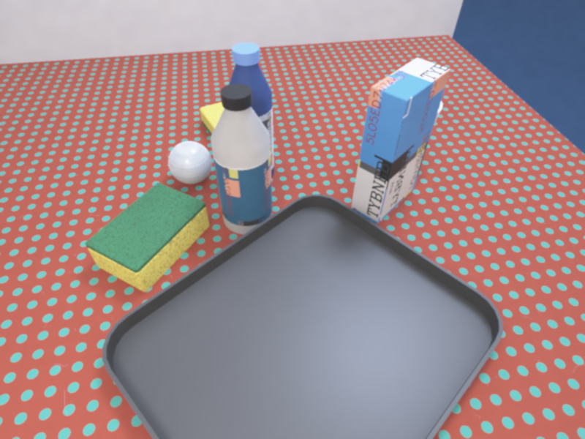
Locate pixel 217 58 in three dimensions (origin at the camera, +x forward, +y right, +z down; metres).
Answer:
(0.822, -0.155, -0.333)

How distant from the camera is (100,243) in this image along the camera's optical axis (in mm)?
419

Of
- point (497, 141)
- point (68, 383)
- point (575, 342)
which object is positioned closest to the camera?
point (68, 383)

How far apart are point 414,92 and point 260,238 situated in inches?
9.14

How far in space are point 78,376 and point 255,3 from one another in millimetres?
732

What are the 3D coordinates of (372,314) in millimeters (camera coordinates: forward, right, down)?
(406, 82, 97)

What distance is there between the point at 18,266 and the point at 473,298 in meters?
0.497

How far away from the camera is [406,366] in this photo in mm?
369

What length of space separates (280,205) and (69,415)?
1.027 feet

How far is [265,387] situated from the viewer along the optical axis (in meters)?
0.354

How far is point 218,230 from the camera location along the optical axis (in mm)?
488

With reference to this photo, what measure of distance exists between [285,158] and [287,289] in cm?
23.3

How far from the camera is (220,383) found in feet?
1.169

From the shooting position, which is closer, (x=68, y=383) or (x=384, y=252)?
(x=68, y=383)

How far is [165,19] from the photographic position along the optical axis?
789 millimetres

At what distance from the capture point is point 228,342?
1.260 feet

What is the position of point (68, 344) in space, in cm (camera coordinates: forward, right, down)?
(38.4, -21.6, 12.0)

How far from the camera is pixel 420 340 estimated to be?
0.387 meters

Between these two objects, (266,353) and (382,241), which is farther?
(382,241)

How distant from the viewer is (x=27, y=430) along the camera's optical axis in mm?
331

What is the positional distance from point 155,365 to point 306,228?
0.225 meters

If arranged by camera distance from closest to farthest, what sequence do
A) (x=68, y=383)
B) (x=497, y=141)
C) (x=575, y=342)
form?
(x=68, y=383), (x=575, y=342), (x=497, y=141)
